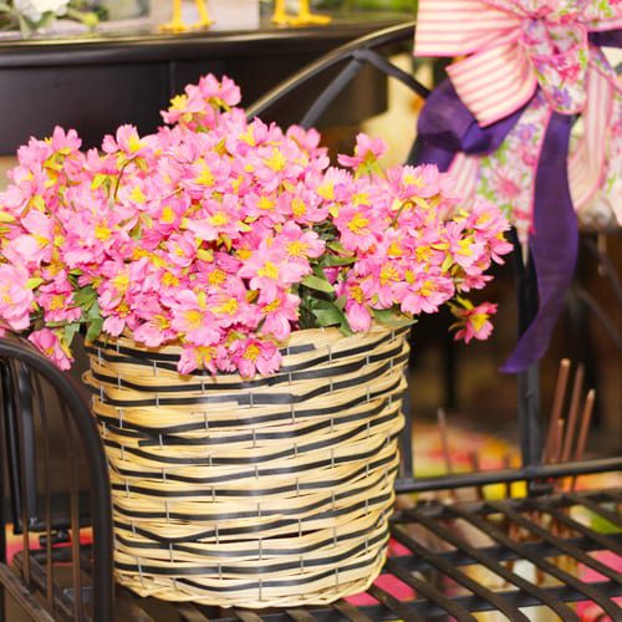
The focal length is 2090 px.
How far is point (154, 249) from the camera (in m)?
1.44
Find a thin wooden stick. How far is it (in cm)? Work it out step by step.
Position in the image: (556, 408)
Endpoints: (545, 463), (566, 358)
Span in pixels = √((566 − 545)² + (463 − 358)²) = 107 px
Actual span ≈ 10.2 cm
Distance from the camera = focal length × actual span ÷ span in pixels = 2090 × 10.2 ÷ 107 = 199.2 cm
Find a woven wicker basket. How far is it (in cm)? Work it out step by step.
Position in the image: (253, 470)
Endpoints: (113, 493), (394, 445)
Span in pixels = √((394 − 113)² + (493 − 445)²) = 285 px
Actual span ≈ 20.6 cm
Distance from the camera = focal length × actual span ÷ span in pixels = 2090 × 20.6 ÷ 285 = 151.1 cm
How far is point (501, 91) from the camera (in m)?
1.70
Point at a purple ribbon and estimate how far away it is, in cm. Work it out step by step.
Position in the image: (549, 202)
Endpoints: (449, 82), (561, 306)
Span in pixels = √((561 − 449)² + (306 − 82)²) = 250 px
Actual span ≈ 20.9 cm
Distance from the camera = focal length × actual span ÷ span in pixels = 2090 × 20.9 ÷ 250 = 174.7 cm
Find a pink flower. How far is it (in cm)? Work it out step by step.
Position in the image: (271, 270)
Endpoints: (240, 268), (309, 273)
Span in pixels = √((309 − 240)² + (273 − 268)²) = 69 px
Actual span ≈ 4.6 cm
Distance from the camera = focal length × actual span ÷ span in pixels = 2090 × 4.6 ÷ 69 = 139.3 cm
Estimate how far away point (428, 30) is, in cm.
171.0
